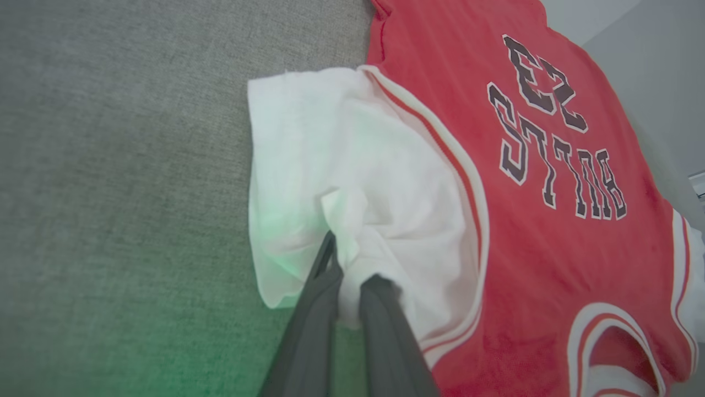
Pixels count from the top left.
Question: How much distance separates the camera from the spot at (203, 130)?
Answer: 9.7 centimetres, roughly.

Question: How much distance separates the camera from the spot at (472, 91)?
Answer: 16.5 centimetres, roughly.

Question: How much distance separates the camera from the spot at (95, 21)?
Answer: 9.5 centimetres, roughly.

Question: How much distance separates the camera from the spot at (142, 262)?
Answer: 8.1 centimetres, roughly.

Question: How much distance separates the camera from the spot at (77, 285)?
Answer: 7.5 centimetres, roughly.

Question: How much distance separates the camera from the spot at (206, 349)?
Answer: 8.2 centimetres, roughly.

